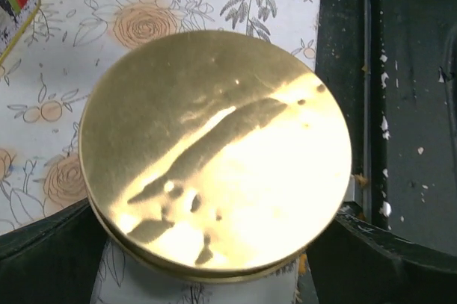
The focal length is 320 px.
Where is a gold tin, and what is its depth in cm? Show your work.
Location: (215, 140)
Edges: (80, 156), (350, 156)
Size in pixels = 350 - 80 = 270 px
Physical size ≈ 7.8 cm
Depth = focal length * physical size / size in pixels = 320 * 7.8 / 270 = 9.2 cm
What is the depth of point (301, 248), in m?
0.085
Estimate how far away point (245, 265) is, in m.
0.081
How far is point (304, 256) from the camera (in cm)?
15.6
